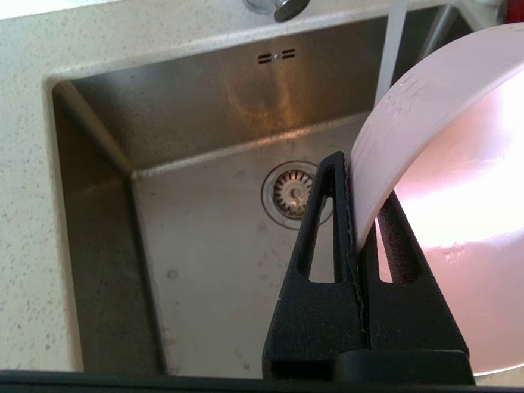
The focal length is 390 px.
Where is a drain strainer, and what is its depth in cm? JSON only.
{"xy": [287, 183], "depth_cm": 58.5}
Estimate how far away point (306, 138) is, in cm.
60.7
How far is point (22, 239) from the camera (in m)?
0.32
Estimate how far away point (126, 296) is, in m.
0.42
